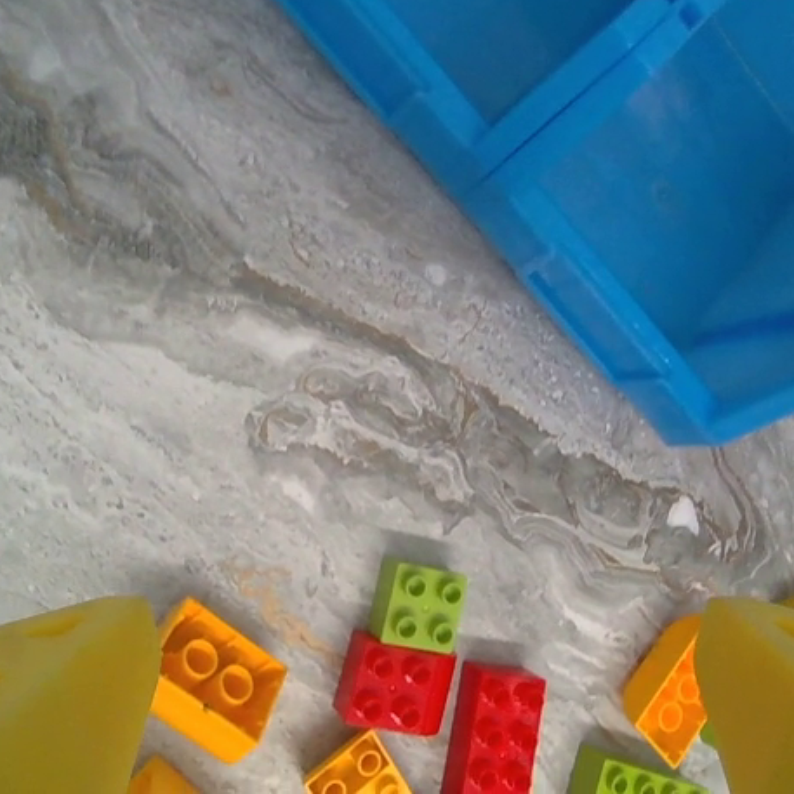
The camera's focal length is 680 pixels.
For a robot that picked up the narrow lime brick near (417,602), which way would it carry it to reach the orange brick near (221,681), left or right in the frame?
left
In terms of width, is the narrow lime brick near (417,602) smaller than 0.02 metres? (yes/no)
no
